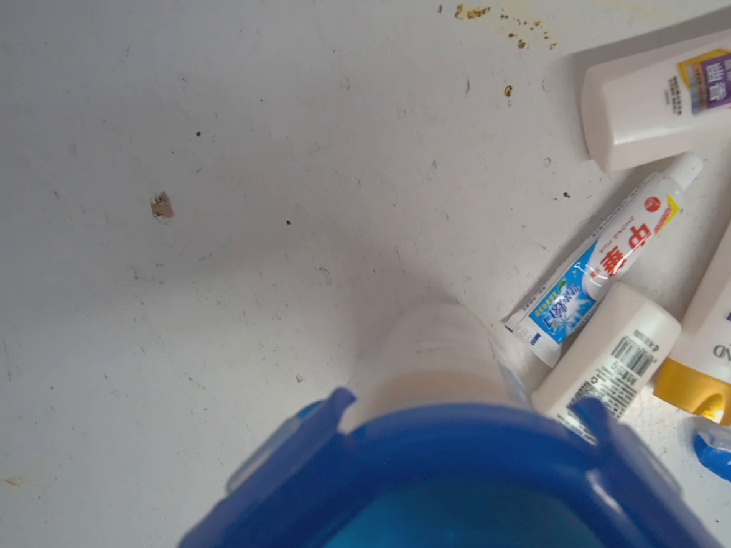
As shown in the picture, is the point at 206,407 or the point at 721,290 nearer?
the point at 721,290

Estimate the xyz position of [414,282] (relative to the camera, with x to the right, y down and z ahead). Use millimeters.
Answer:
(25, 5, 195)

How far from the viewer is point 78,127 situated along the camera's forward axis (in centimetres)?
21.0

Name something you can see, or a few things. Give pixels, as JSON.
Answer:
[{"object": "blue lid", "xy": [439, 479]}]

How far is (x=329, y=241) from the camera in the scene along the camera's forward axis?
0.654 feet

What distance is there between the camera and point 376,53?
0.188 meters

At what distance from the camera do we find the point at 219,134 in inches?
7.93

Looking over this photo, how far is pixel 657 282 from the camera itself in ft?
0.585

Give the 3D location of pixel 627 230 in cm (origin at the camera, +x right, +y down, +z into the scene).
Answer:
(11.5, -1.8, 17.0)

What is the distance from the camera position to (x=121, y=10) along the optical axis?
20.1cm

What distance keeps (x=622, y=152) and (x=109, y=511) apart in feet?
0.971

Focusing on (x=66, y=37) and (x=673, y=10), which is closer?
(x=673, y=10)

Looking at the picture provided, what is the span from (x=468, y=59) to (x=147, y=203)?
15.8cm

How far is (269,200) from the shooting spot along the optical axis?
20.1 cm

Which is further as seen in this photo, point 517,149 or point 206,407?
point 206,407

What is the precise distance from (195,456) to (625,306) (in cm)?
21.8

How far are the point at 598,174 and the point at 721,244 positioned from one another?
0.063 meters

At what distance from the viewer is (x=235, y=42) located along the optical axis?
19.6 cm
